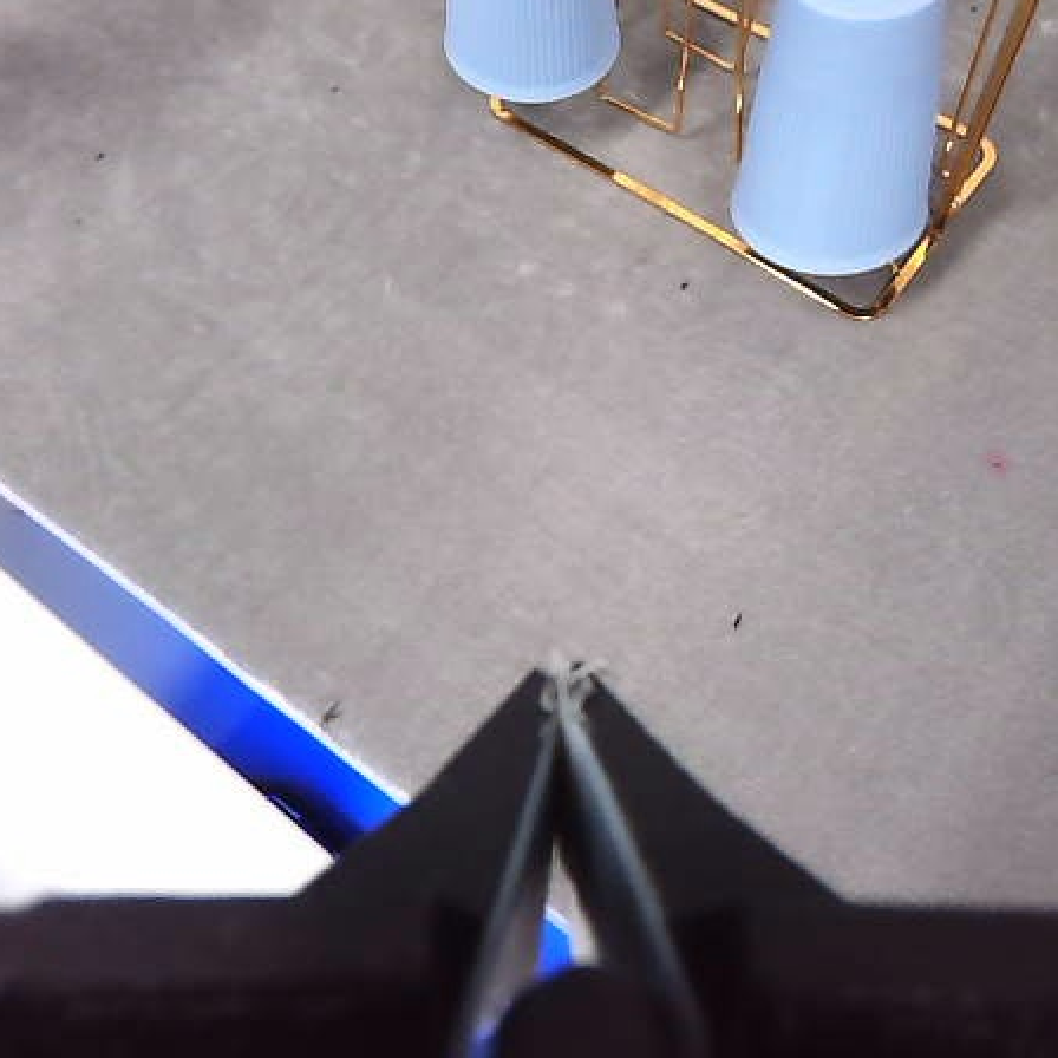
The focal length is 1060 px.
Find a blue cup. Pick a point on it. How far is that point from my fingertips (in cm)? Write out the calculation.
Where the fingertips would meet: at (570, 692), depth ≈ 13.4 cm
Blue cup: at (832, 183), depth ≈ 40.9 cm
Forward = object depth − fingertip depth = 40.9 − 13.4 = 27.5 cm
Right of the fingertips ≈ 10.0 cm
Down from the fingertips ≈ -14.3 cm
Total distance = √(forward² + right² + down²) = √(27.5² + 10.0² + (-14.3)²) = 32.6 cm
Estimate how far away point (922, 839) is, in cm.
38.6
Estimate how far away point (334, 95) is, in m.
0.549
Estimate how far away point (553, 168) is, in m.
0.526
